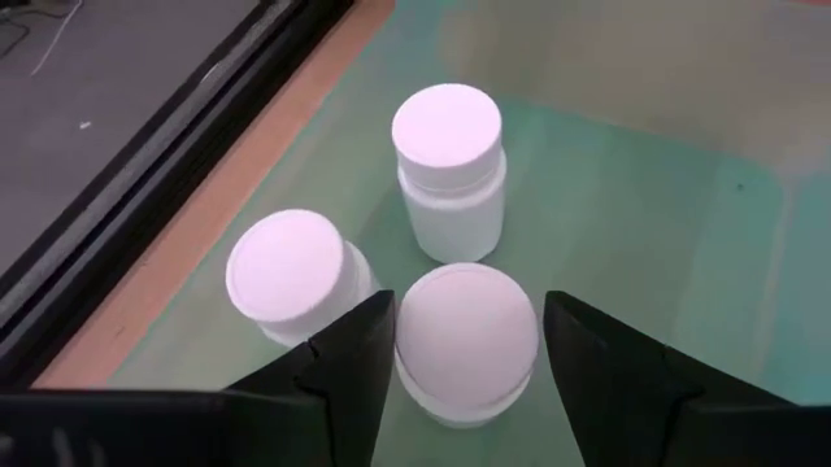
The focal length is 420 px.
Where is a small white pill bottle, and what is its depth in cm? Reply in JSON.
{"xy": [448, 118], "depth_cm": 14.0}
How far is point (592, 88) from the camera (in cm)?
22.8
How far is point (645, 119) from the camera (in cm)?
21.4
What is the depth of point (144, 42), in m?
1.721
